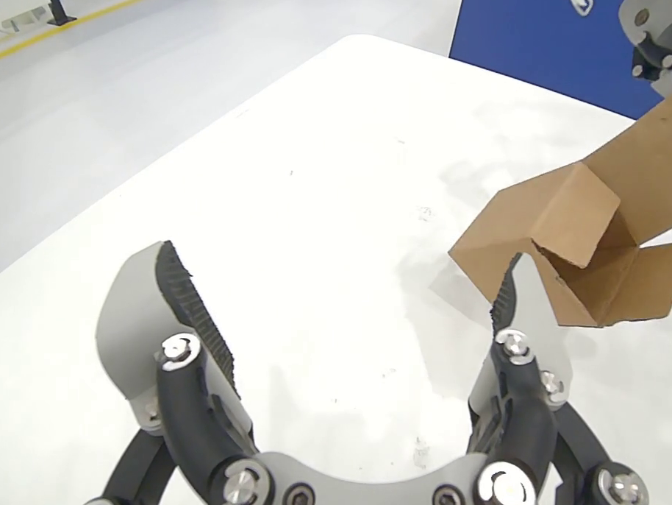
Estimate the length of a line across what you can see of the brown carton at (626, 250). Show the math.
Real size ≈ 12.7 cm
Opposite edges: (576, 162), (664, 315)
Size in pixels = √((664 - 576)² + (315 - 162)²) = 177 px
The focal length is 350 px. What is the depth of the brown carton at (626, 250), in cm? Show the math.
Depth = focal length · real size / size in pixels = 350 · 12.7 / 177 = 25.1 cm
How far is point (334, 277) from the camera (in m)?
0.34
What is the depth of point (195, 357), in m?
0.07
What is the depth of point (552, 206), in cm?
24.8
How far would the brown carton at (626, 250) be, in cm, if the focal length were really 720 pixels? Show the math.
Depth = focal length · real size / size in pixels = 720 · 12.7 / 177 = 51.7 cm
